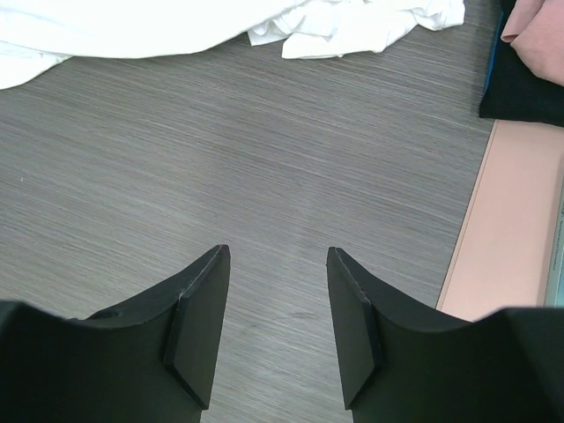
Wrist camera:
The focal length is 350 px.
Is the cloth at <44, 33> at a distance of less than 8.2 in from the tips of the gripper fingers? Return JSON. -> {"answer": false}
